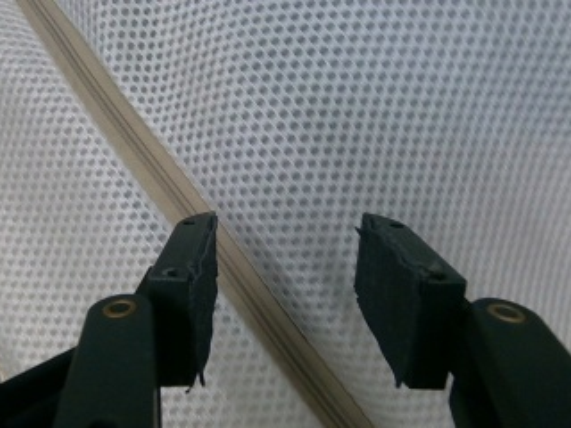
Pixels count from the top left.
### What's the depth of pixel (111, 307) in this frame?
From the lens, pixel (111, 307) is about 6.6 centimetres away.

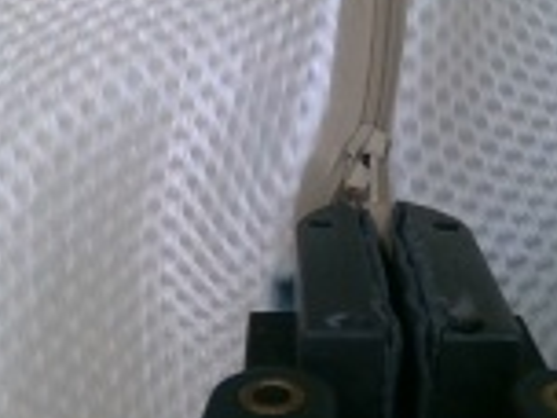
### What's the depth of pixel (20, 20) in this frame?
From the lens, pixel (20, 20) is about 14.7 centimetres away.

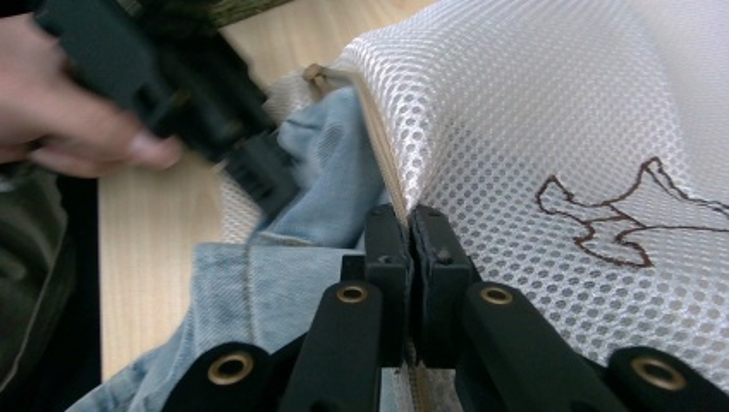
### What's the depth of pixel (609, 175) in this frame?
From the lens, pixel (609, 175) is about 18.2 centimetres away.

